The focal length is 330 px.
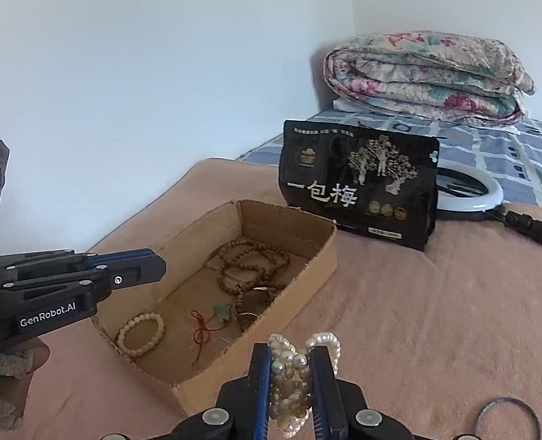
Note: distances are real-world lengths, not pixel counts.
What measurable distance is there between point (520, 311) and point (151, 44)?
0.763 metres

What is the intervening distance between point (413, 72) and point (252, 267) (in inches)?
38.10

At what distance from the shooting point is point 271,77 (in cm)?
95.9

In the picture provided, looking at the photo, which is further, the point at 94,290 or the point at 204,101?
the point at 204,101

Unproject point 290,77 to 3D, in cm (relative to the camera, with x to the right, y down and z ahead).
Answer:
(6.2, -48.1, 104.6)

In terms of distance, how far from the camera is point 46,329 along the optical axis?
13.7 cm

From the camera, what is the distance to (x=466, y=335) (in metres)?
0.286

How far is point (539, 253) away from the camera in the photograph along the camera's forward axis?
37.3cm

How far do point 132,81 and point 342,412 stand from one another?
0.665 metres

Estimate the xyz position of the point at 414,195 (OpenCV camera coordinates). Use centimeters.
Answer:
(18.3, -3.6, 39.9)

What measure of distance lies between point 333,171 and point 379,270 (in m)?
0.157

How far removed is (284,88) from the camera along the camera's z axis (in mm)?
1028

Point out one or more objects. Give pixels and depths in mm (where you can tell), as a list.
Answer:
- bunched white pearl necklace (293, 377)
- ring light (466, 194)
- box (282, 302): 302 mm
- cream bracelet (142, 334)
- dark bangle (505, 431)

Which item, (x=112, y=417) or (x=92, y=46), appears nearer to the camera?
(x=112, y=417)

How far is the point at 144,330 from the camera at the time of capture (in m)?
0.351

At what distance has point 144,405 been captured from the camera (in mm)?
271

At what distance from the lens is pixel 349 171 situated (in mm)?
458

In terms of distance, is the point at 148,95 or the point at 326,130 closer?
the point at 326,130
